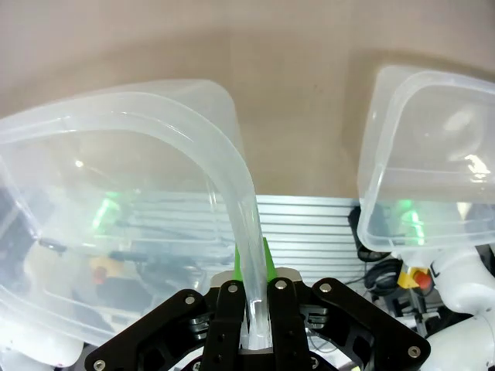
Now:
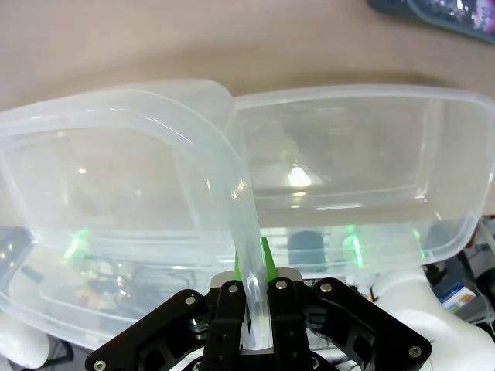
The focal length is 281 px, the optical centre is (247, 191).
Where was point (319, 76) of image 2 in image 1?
[463, 71]
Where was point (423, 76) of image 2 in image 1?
out of view
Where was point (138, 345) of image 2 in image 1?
on the gripper
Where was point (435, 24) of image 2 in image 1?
out of view
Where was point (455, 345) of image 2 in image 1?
out of view
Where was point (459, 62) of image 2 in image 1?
out of view
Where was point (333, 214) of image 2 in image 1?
[432, 193]
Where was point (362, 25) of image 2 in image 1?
out of view
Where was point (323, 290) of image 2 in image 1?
on the gripper
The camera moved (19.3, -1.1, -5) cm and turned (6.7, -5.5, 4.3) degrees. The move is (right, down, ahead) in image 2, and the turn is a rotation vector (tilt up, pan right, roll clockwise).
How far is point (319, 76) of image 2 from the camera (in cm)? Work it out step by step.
Same point in image 1: (463, 71)
Lens distortion: too large to triangulate
Depth ≈ 28.3 cm
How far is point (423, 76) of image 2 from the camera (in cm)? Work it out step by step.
Same point in image 1: out of view, so can't triangulate
Depth ≈ 26.5 cm
